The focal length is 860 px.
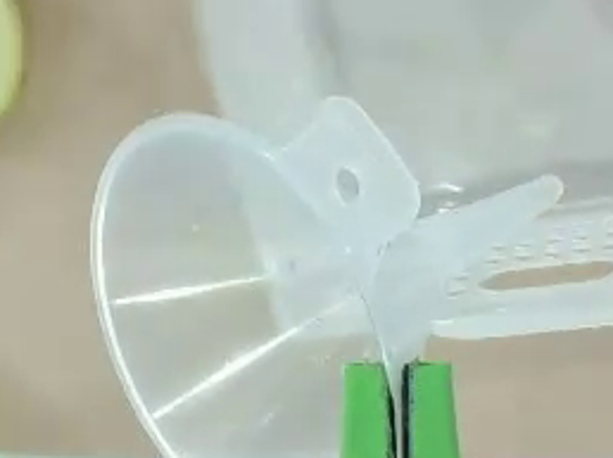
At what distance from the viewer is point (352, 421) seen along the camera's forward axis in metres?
0.130

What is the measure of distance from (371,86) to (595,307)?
0.466 ft

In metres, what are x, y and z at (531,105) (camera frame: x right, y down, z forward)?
(0.095, -0.052, 0.356)

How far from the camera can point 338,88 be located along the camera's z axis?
0.384 metres

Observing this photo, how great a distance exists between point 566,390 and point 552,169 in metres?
0.110

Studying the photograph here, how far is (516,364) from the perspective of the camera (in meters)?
0.399

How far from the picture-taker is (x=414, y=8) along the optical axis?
359mm

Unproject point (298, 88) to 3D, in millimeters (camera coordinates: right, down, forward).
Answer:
(-4, -61, 372)

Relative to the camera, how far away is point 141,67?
16.28 inches

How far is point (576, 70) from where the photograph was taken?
0.345 m

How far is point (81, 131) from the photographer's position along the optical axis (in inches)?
17.29

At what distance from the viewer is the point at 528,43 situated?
0.348 m

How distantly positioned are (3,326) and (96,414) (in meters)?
0.078

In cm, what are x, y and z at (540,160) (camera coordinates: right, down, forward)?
(10.1, -3.0, 36.3)

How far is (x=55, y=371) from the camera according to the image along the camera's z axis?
0.506 meters
